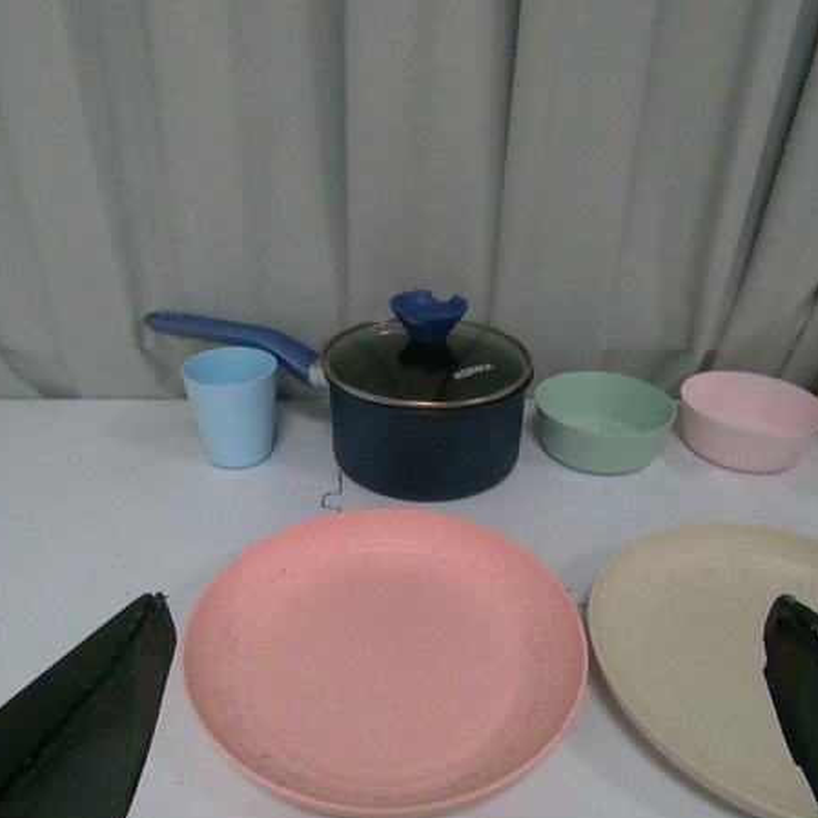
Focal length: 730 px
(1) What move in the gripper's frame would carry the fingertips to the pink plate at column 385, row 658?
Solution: It's 0.010 m to the left, 0.257 m down and 0.236 m forward in the gripper's frame.
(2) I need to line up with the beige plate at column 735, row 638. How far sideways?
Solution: Close to 0.202 m to the right.
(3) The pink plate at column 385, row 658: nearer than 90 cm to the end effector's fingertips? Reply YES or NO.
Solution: YES
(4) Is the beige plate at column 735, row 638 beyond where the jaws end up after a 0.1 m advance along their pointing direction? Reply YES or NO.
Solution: YES
